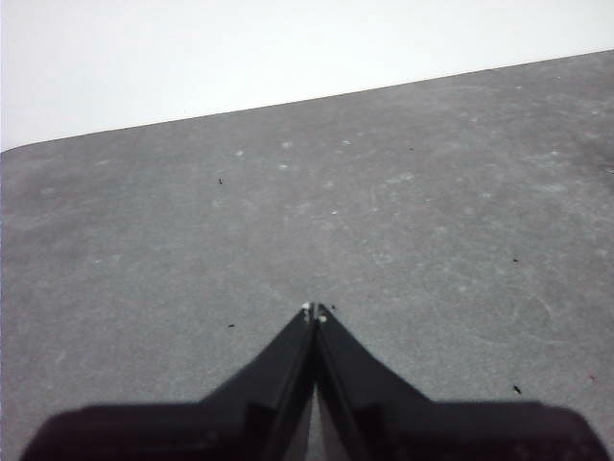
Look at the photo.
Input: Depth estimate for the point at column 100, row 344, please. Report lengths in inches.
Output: approximately 11.9 in
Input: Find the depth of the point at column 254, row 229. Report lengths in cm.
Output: approximately 41.1 cm
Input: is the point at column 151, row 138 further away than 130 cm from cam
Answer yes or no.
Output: no
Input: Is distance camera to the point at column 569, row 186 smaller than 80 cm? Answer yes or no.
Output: yes
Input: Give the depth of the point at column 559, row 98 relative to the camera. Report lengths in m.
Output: approximately 0.636 m
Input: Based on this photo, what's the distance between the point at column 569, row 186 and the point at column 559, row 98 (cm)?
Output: approximately 28.2 cm
